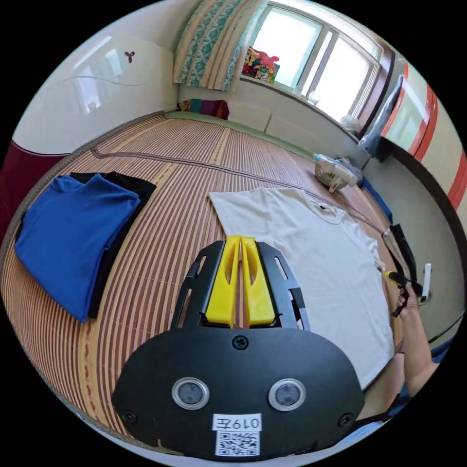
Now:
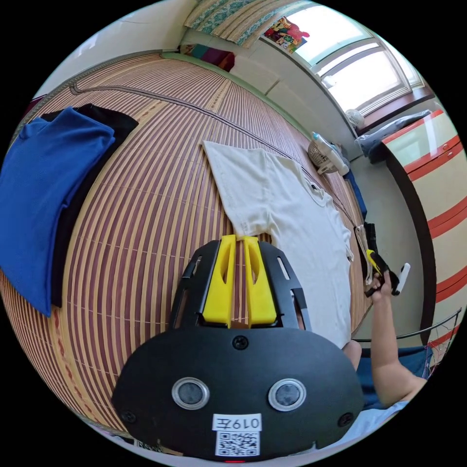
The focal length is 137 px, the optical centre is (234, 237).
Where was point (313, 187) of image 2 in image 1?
[322, 207]
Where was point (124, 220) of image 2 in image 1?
[151, 259]
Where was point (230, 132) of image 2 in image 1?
[233, 179]
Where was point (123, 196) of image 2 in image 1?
[150, 242]
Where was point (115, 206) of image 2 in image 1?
[145, 250]
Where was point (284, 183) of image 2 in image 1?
[288, 212]
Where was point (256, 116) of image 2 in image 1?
[256, 157]
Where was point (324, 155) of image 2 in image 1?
[330, 172]
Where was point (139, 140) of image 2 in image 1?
[159, 200]
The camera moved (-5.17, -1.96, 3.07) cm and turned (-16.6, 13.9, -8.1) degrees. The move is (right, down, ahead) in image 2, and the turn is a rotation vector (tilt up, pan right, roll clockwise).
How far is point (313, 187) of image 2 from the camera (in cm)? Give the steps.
In image 1: (322, 207)
Lens distortion: too large to triangulate
Estimated depth ≈ 43.5 cm
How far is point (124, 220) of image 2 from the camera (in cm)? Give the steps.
In image 1: (151, 259)
Lens distortion: too large to triangulate
Estimated depth ≈ 13.6 cm
